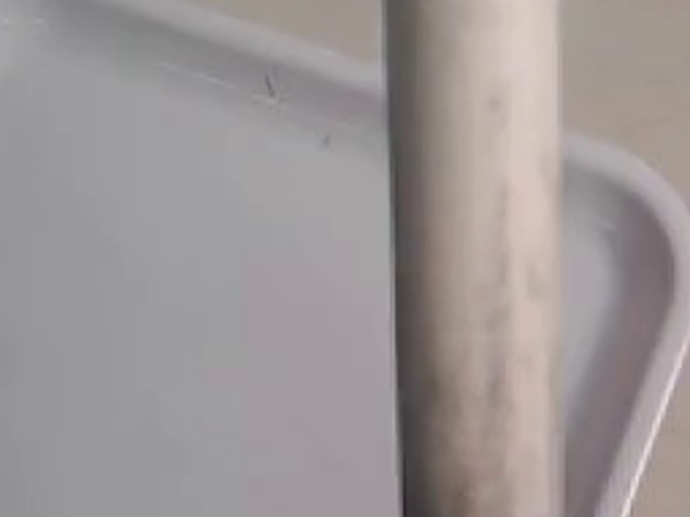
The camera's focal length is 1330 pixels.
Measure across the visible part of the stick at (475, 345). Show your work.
Physical size ≈ 1.2 cm
Edge pixels: (397, 346), (554, 345)
Size in the image = sqrt((554 - 397)^2 + (346 - 345)^2) = 157 px
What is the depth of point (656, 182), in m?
0.301
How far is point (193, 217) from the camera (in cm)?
31.0
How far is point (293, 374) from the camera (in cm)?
29.8
